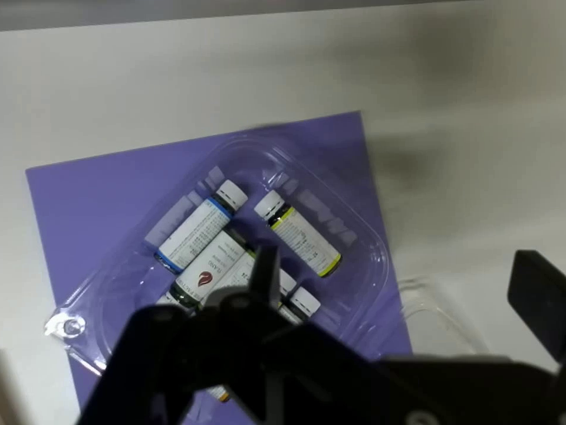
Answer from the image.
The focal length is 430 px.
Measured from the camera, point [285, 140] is 36cm away.
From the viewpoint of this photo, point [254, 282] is 13cm away.
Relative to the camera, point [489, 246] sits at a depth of 38cm.
